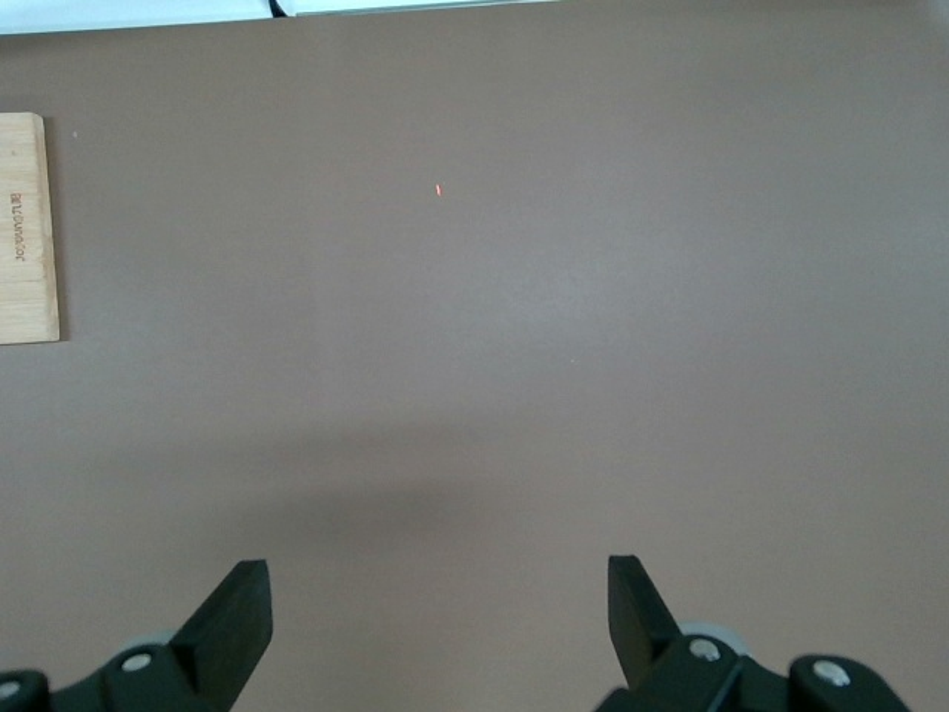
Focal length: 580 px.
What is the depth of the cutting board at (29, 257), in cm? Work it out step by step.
Real size ≈ 23.9 cm
Edges: (29, 113), (29, 341)
Size in the image = 341 − 113 = 228 px
Distance from the camera = focal length × real size / size in the image = 580 × 23.9 / 228 = 60.8 cm
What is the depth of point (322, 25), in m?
0.609
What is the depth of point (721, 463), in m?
0.613
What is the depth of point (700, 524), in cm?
61.4
